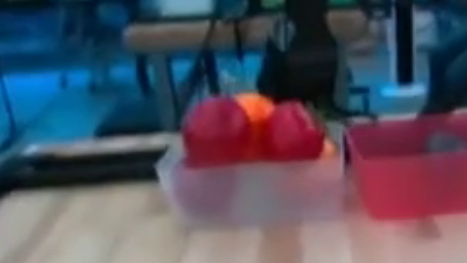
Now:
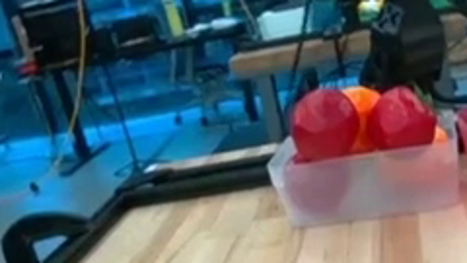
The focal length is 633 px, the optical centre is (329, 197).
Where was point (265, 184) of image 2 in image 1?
[152, 180]
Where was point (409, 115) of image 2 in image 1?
[300, 132]
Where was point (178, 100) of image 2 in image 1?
[64, 58]
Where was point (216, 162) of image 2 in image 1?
[103, 151]
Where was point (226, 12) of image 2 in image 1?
out of view
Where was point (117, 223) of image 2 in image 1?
out of view
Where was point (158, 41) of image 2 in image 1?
out of view
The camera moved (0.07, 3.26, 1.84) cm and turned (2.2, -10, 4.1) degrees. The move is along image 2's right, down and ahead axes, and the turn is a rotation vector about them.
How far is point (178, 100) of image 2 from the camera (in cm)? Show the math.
Match in image 1: (64, 58)
Lens distortion: small
Without the rotation = (64, 58) rotated by (-2.2, 10, -4.1) degrees = (180, 104)
Parallax in y = 104 - 100 = 4 px, too small to triangulate
Depth by eye ~ 376.8 cm
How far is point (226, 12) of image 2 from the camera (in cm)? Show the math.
Match in image 1: out of view, so can't triangulate
Depth by eye ~ 367.6 cm
